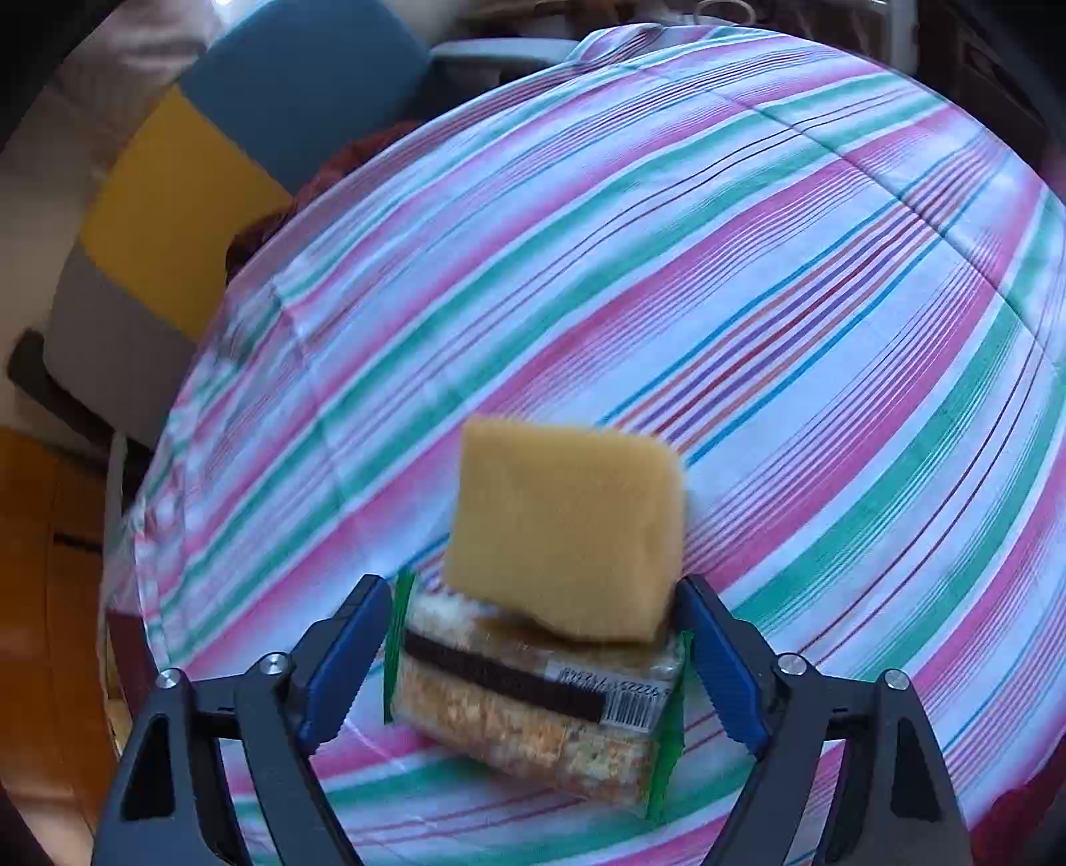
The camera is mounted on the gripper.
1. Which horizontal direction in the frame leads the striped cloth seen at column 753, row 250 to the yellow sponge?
Left
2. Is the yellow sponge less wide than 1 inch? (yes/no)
No
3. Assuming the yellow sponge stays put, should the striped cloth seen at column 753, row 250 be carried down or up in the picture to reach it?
Down
